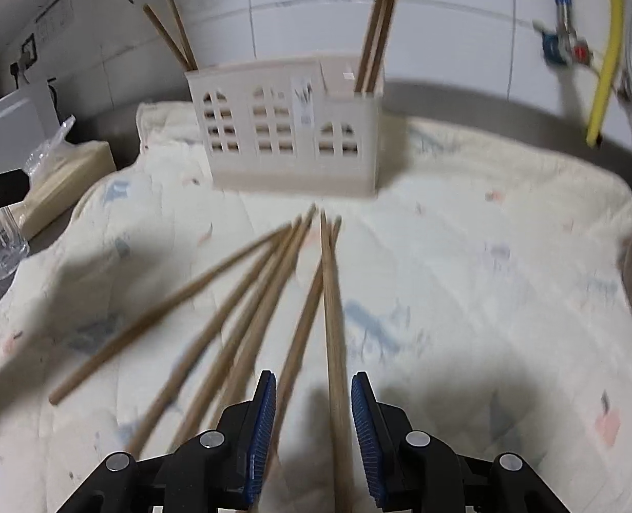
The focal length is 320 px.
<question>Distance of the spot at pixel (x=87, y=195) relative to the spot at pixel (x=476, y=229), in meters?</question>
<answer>They're about 0.489 meters apart.</answer>
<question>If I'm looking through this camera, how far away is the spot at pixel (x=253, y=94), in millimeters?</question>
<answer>267 millimeters, roughly.</answer>
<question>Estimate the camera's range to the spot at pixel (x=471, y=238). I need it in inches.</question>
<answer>The camera is 10.2 inches from the spot at pixel (x=471, y=238).</answer>
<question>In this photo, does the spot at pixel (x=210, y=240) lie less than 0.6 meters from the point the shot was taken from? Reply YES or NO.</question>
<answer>YES</answer>
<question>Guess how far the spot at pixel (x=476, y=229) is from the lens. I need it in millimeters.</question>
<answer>That's 271 millimeters.</answer>
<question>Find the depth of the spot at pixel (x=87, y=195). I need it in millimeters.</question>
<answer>362 millimeters, roughly.</answer>
